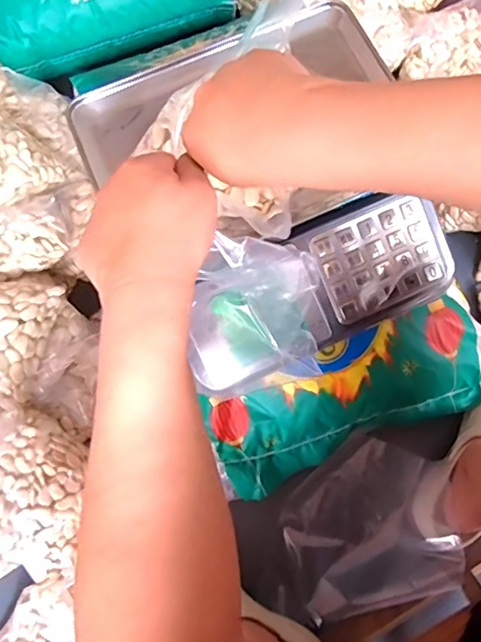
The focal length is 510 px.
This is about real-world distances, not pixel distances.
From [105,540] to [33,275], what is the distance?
50.8 cm

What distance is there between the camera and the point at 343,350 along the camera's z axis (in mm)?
593

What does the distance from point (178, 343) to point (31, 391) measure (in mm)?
448

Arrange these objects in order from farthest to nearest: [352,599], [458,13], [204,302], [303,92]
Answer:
[458,13] → [352,599] → [204,302] → [303,92]

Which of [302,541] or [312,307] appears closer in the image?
[312,307]

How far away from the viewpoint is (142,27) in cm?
79.6

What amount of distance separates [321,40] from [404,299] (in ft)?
1.00

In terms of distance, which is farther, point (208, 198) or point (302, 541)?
point (302, 541)

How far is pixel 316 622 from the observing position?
2.197ft

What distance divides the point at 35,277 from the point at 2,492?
26.3 cm

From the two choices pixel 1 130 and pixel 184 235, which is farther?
pixel 1 130

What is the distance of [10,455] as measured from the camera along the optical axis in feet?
2.08

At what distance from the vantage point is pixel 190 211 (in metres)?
0.31

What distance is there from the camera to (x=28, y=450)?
63.8 cm

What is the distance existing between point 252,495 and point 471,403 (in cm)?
31.3

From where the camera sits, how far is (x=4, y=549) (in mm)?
618

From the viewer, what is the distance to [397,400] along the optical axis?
646mm

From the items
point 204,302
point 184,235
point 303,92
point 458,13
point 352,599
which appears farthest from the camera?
point 458,13

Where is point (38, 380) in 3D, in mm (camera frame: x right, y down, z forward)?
(-246, 72, 663)

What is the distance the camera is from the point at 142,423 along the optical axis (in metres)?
0.27

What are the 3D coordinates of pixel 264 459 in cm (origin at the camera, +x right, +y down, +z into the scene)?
(3.3, 17.6, 66.4)

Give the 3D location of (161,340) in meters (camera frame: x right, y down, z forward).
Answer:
(-0.041, 0.010, 0.279)

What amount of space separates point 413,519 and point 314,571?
14.9 cm
